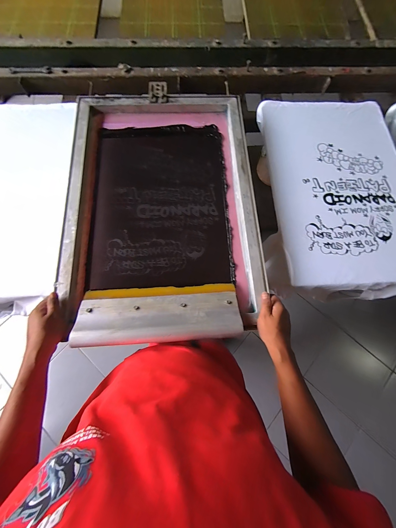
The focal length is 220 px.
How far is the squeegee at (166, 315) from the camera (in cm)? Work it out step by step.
Endpoints: (73, 325), (240, 315)
Real size ≈ 35.4 cm
Size in the image = √((240 - 73)² + (325 - 315)²) = 167 px
Distance = focal length × real size / size in the image = 220 × 35.4 / 167 = 46.6 cm
